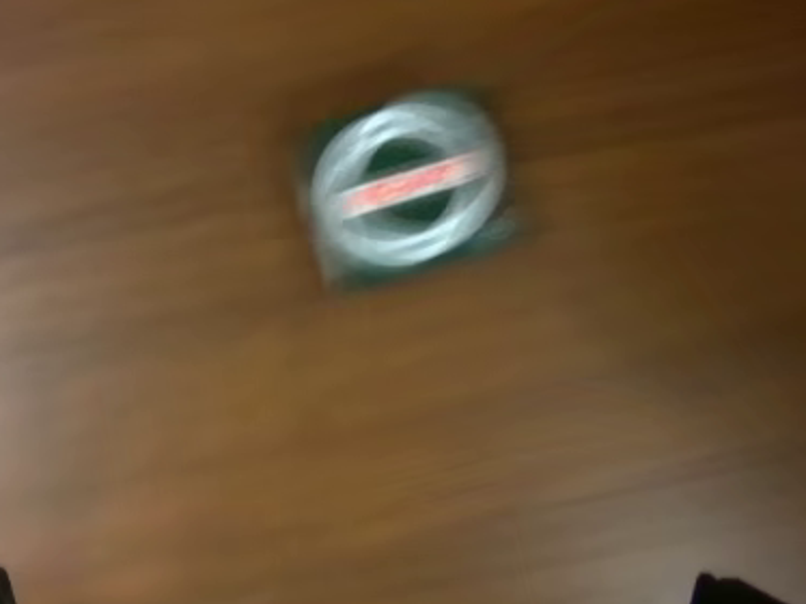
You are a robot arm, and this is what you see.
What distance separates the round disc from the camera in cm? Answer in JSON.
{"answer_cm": 26}
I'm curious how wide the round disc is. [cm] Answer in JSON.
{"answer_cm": 6}
